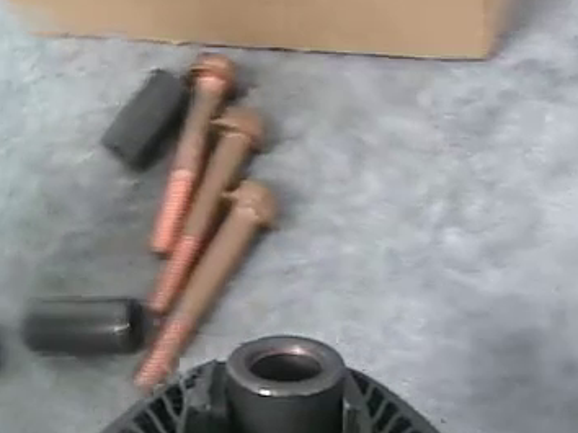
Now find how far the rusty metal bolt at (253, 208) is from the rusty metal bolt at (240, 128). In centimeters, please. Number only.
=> 3
